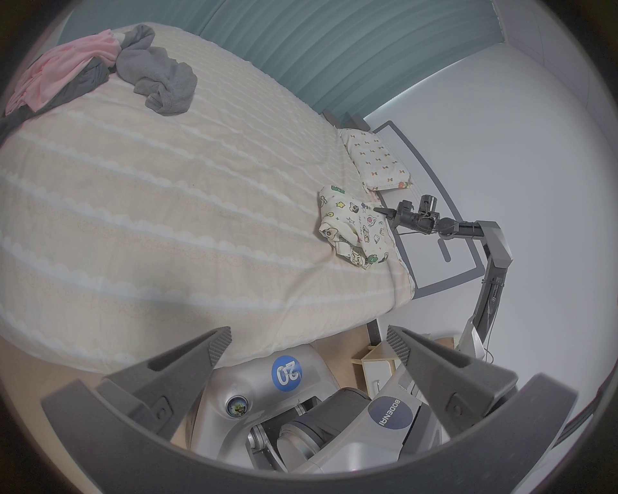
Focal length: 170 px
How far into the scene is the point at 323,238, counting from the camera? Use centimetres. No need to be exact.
Around 42 centimetres.
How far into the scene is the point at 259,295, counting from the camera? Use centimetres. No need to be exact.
Around 23 centimetres.
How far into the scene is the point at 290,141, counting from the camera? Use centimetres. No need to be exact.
Around 52 centimetres.
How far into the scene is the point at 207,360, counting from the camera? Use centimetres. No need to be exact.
Around 7 centimetres.
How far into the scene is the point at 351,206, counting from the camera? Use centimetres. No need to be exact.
Around 43 centimetres.
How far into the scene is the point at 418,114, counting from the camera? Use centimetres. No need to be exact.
Around 106 centimetres.
